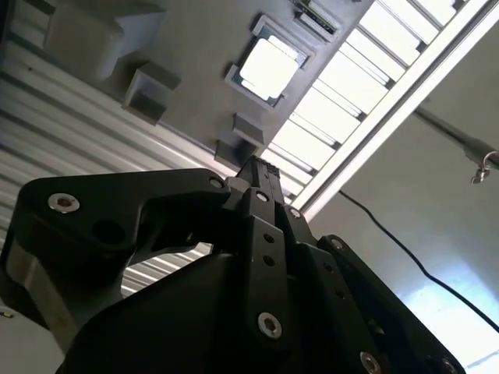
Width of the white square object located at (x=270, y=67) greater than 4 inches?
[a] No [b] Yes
[a]
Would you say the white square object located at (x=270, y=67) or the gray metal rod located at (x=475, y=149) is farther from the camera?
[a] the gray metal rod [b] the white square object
[a]
